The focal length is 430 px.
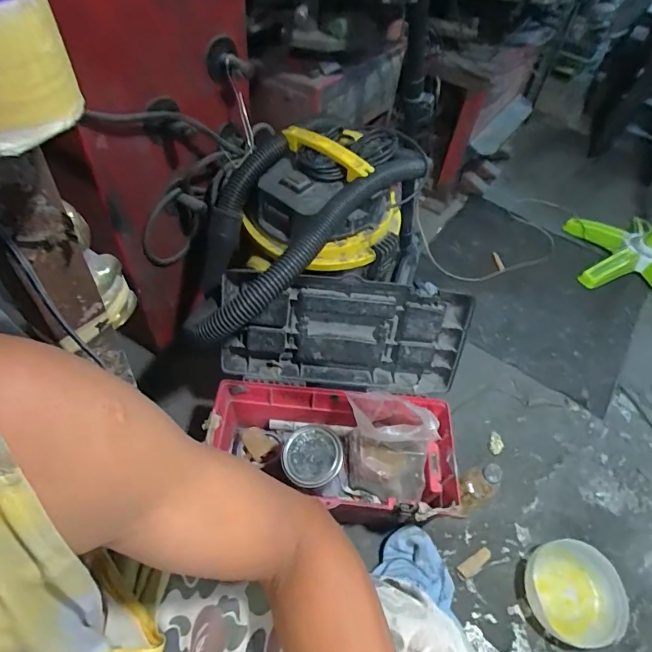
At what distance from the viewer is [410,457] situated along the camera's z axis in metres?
0.776

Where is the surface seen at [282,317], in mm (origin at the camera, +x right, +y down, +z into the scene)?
(-76, -15, 758)

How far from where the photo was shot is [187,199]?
79.4 centimetres

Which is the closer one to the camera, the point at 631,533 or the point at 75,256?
the point at 75,256

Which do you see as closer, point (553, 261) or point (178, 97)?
point (178, 97)

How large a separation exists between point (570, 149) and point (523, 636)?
1758mm

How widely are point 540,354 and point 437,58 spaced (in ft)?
2.838

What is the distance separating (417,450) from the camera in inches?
30.40

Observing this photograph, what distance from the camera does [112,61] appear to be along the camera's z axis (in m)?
0.637

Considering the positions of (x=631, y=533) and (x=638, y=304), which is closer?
(x=631, y=533)

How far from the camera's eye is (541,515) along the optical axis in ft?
2.861

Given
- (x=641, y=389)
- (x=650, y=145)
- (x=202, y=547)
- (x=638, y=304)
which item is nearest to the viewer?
(x=202, y=547)

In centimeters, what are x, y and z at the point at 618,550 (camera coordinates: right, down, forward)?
(55.9, 43.0, 82.7)

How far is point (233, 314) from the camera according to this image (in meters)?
0.584

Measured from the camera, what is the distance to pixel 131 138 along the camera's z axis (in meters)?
0.660

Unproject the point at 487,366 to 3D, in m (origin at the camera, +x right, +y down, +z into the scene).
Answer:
(0.407, 0.103, 1.092)

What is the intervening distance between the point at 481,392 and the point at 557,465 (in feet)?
0.715

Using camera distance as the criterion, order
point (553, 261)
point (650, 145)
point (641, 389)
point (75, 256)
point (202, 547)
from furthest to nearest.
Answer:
point (650, 145)
point (553, 261)
point (641, 389)
point (75, 256)
point (202, 547)

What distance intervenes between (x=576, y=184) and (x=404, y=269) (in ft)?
3.294

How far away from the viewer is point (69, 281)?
35.3 cm

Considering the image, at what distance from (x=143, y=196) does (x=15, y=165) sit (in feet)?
1.645

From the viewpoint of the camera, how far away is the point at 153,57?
65.2cm

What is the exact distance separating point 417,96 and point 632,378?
86.0cm
